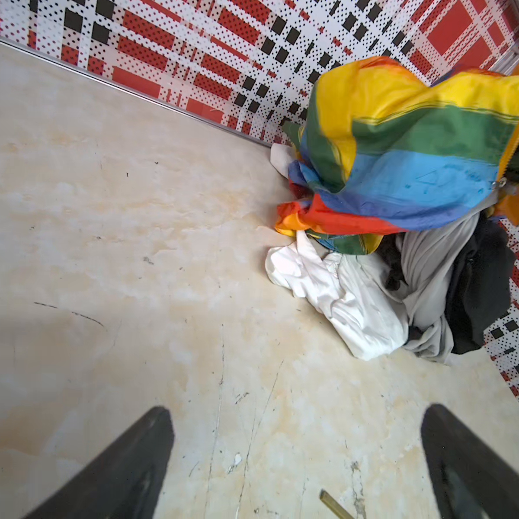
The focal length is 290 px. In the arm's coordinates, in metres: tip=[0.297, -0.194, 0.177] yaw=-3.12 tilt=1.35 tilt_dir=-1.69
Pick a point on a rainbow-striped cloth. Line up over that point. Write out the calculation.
Rainbow-striped cloth: pixel (405, 148)
Where the gripper would land: below the picture
Offset right in the picture ~ 0.115 m
Offset up in the picture ~ 0.270 m
Picture right, in the arm's axes = (cos(yaw), sin(yaw)) = (cos(-3.12), sin(-3.12)) = (-1.000, -0.022)
Picture up, in the arm's axes = (-sin(yaw), cos(yaw)) = (0.022, -1.000)
Move = offset right * picture right + offset up * picture up = 0.115 * (-1.000, -0.022) + 0.270 * (0.022, -1.000) = (-0.109, -0.273) m
New position = tip + move = (0.297, -0.194) + (-0.109, -0.273) = (0.188, -0.467) m
Distance to move = sqrt((-0.109)**2 + (-0.273)**2) = 0.294 m
Lined up to begin with (within 0.02 m)? 0.294 >= 0.02, so no
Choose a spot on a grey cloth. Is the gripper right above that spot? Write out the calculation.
Grey cloth: pixel (430, 249)
Where the gripper would land: below the picture
Offset right in the picture ~ 0.252 m
Offset up in the picture ~ 0.279 m
Picture right, in the arm's axes = (cos(yaw), sin(yaw)) = (cos(-3.12), sin(-3.12)) = (-1.000, -0.022)
Picture up, in the arm's axes = (-sin(yaw), cos(yaw)) = (0.022, -1.000)
Move = offset right * picture right + offset up * picture up = 0.252 * (-1.000, -0.022) + 0.279 * (0.022, -1.000) = (-0.246, -0.285) m
New position = tip + move = (0.297, -0.194) + (-0.246, -0.285) = (0.051, -0.479) m
Distance to move = sqrt((-0.246)**2 + (-0.285)**2) = 0.376 m
Lined up (within 0.02 m)? 0.376 >= 0.02, so no
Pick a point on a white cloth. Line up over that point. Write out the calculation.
White cloth: pixel (338, 282)
Where the gripper would land: below the picture
Offset right in the picture ~ 0.166 m
Offset up in the picture ~ 0.261 m
Picture right, in the arm's axes = (cos(yaw), sin(yaw)) = (cos(-3.12), sin(-3.12)) = (-1.000, -0.022)
Picture up, in the arm's axes = (-sin(yaw), cos(yaw)) = (0.022, -1.000)
Move = offset right * picture right + offset up * picture up = 0.166 * (-1.000, -0.022) + 0.261 * (0.022, -1.000) = (-0.160, -0.265) m
New position = tip + move = (0.297, -0.194) + (-0.160, -0.265) = (0.137, -0.459) m
Distance to move = sqrt((-0.160)**2 + (-0.265)**2) = 0.310 m
Lined up to begin with (within 0.02 m)? 0.310 >= 0.02, so no
